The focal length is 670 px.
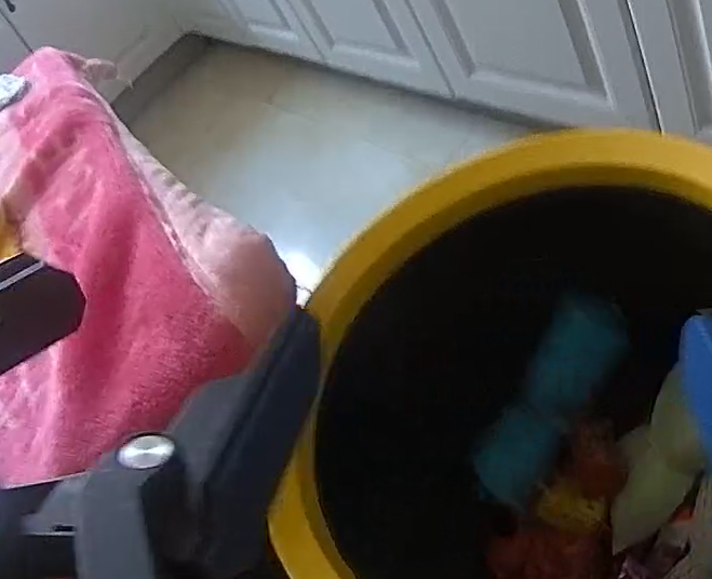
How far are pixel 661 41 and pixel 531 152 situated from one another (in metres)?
0.43

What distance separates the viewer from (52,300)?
0.16 meters

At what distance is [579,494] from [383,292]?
18.7 cm

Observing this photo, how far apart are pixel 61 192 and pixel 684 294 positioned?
1.487ft

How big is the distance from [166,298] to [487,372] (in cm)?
20.4

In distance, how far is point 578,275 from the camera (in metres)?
0.38

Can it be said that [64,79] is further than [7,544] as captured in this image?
Yes

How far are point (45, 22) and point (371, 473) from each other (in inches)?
71.27

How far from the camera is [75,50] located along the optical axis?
1.75m

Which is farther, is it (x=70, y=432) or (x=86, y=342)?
(x=86, y=342)

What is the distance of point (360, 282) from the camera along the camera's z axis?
35.2 cm

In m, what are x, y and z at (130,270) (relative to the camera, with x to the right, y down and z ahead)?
(-0.130, -0.006, 0.366)

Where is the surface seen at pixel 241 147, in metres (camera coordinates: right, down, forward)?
(-0.277, -0.324, 1.531)

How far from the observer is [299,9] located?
1232 mm

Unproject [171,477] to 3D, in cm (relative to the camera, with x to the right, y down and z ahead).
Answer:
(-2.7, 2.8, 9.2)

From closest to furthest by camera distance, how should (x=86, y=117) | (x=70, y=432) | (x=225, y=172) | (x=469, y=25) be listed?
(x=70, y=432) < (x=86, y=117) < (x=469, y=25) < (x=225, y=172)

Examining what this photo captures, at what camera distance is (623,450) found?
403 millimetres

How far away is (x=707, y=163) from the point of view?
0.894 feet

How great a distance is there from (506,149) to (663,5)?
0.40 m

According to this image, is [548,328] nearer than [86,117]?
Yes

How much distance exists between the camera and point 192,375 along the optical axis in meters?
0.30

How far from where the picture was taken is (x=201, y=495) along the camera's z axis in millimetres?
90

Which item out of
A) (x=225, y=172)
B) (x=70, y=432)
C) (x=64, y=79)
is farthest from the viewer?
(x=225, y=172)
